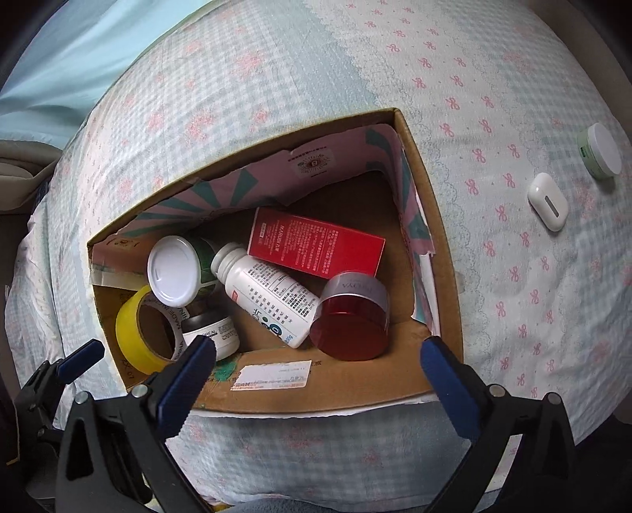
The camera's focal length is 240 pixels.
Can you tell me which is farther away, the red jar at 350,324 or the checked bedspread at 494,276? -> the checked bedspread
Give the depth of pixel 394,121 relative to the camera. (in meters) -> 0.111 m
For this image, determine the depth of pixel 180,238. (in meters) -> 0.195 m
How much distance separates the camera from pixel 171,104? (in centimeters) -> 24.8 cm
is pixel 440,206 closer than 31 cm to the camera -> yes
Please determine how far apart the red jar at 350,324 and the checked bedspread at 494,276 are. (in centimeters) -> 15.3 cm
